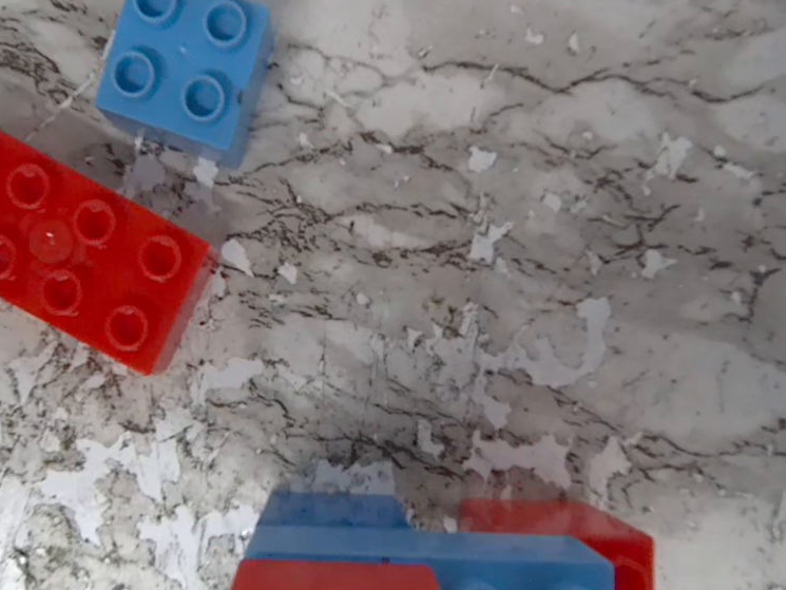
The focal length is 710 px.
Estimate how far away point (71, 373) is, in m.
0.179
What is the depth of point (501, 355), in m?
0.180
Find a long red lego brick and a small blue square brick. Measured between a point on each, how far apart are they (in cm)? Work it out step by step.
Long red lego brick: pixel (16, 222), depth ≈ 16.1 cm
Small blue square brick: pixel (192, 45), depth ≈ 15.9 cm
Gap in the image plane ≈ 5.4 cm
Depth gap = 16.1 - 15.9 = 0.2 cm
Distance = √(gap in the image plane² + depth gap²) = √(5.4² + 0.2²) = 5.4 cm
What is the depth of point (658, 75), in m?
0.179
